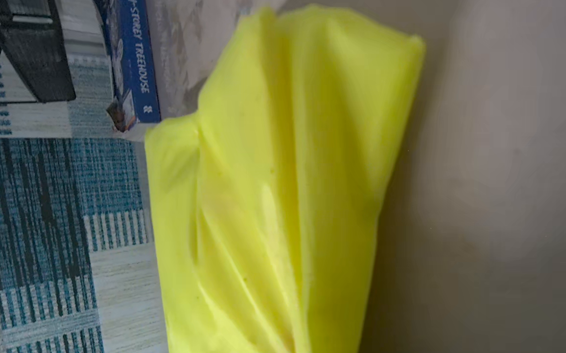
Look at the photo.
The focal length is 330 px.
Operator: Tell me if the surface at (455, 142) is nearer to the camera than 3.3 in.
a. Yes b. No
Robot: a
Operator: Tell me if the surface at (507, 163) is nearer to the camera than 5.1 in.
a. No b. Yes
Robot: b
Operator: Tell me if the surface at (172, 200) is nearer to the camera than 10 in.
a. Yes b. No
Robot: a
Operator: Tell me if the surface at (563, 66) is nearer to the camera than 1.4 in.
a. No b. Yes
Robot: a
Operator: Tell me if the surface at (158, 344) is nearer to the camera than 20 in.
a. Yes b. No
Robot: b
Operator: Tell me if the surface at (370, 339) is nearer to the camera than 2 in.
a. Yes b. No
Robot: b
